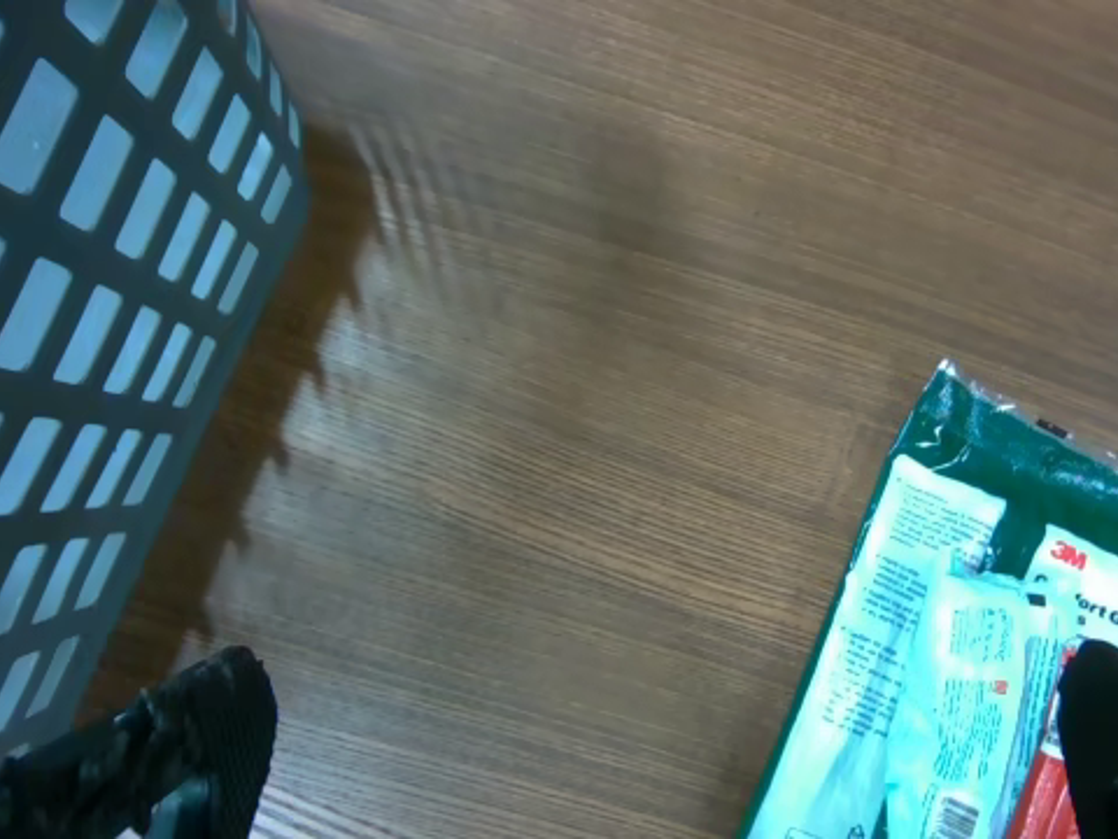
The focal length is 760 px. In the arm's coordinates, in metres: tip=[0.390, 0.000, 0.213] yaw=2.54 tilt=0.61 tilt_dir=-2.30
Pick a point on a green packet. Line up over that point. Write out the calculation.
Green packet: at (979, 630)
Spot straight below the gripper: (615, 579)
Offset right in the image: about 0.136 m
Offset up in the image: about -0.016 m
Image right, in the arm's axes = (cos(yaw), sin(yaw)) = (cos(2.54), sin(2.54)) = (-0.824, 0.566)
Image up, in the arm's axes = (-sin(yaw), cos(yaw)) = (-0.566, -0.824)
Move = offset right * image right + offset up * image up = 0.136 * (-0.824, 0.566) + (-0.016) * (-0.566, -0.824) = (-0.103, 0.090) m
Goal = tip + move = (0.390, 0.000) + (-0.103, 0.090) = (0.287, 0.090) m
Distance to move = sqrt((-0.103)^2 + 0.090^2) = 0.137 m
Lined up before moving (within 0.02 m)? 0.137 >= 0.02, so no
